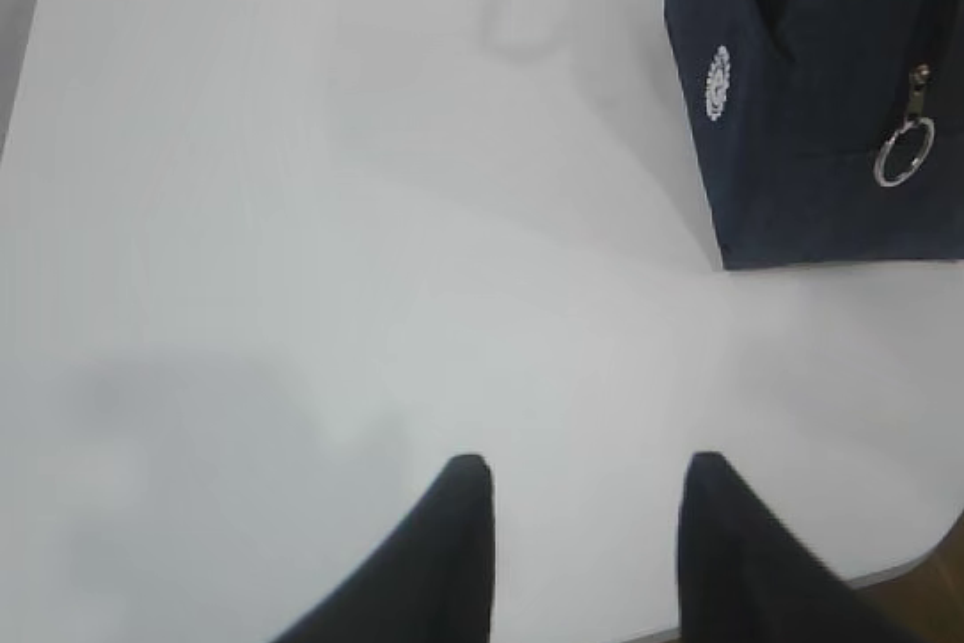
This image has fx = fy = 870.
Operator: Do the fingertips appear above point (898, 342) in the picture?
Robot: no
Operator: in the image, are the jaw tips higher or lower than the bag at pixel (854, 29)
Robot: lower
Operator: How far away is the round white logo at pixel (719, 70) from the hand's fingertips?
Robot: ~12.8 inches
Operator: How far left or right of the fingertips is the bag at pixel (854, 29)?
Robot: 3.8 inches to the right
